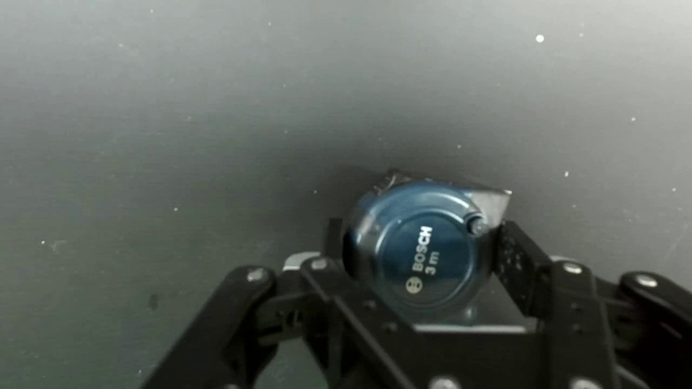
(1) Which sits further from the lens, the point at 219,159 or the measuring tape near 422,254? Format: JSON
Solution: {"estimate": "point at 219,159"}
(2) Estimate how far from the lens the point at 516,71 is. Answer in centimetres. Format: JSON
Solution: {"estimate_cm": 16.4}
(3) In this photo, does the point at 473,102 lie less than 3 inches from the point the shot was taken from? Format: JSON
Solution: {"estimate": false}
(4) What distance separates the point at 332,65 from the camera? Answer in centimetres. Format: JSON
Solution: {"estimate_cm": 16.4}
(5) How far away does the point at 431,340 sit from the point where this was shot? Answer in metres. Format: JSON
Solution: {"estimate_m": 0.085}
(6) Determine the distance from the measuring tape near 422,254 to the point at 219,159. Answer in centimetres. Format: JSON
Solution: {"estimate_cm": 9.8}
